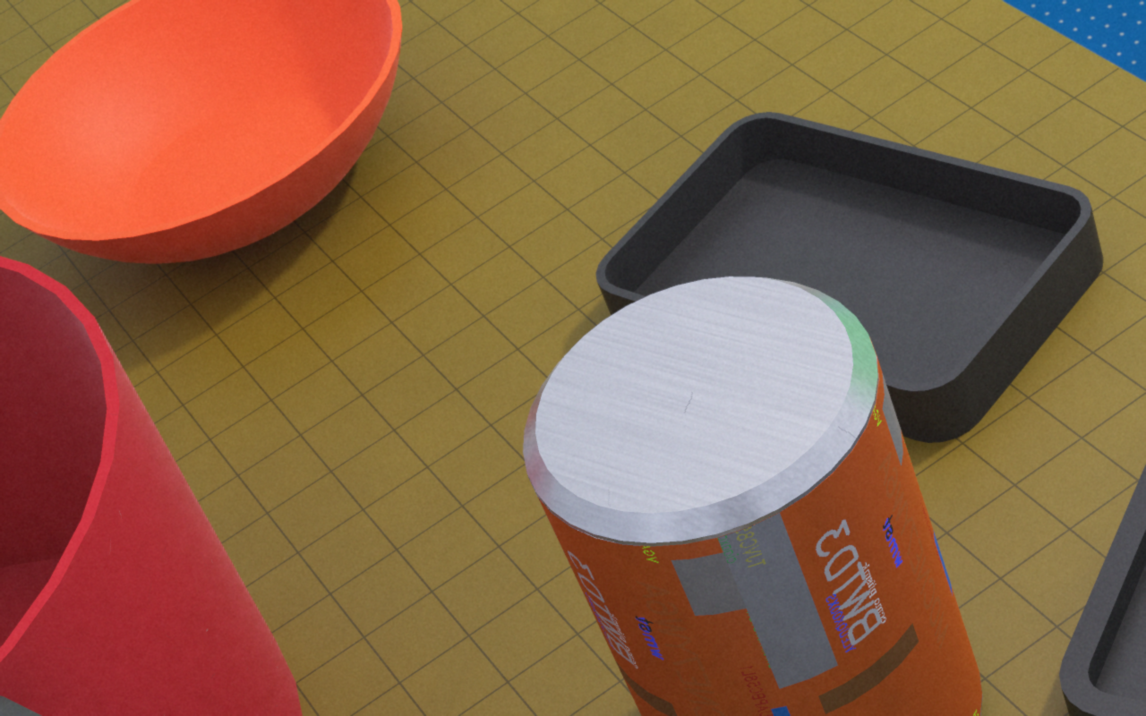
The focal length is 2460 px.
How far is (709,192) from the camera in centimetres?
70.2

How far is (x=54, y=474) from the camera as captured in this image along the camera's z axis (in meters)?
0.657

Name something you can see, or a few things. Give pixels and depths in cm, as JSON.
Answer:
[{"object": "can", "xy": [748, 510], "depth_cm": 46.5}, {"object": "tray", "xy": [882, 250], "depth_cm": 66.9}]

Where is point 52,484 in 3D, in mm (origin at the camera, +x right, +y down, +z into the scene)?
(-140, 34, 660)

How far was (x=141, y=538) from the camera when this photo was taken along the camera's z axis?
53.3 cm

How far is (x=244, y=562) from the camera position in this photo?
664 mm

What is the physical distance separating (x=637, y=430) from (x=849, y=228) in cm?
20.9

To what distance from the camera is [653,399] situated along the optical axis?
49.2 cm

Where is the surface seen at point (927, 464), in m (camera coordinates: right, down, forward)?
(0.088, 0.026, 0.610)

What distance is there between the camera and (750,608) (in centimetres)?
47.9

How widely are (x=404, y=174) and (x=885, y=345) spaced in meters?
0.196

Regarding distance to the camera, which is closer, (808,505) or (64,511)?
(808,505)

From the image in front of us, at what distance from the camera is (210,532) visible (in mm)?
588

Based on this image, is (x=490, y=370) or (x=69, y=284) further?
(x=69, y=284)

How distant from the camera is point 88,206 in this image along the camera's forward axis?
79.3cm

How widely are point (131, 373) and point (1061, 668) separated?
0.321m

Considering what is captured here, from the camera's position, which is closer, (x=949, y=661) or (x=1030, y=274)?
(x=949, y=661)

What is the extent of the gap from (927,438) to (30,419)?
0.762 feet
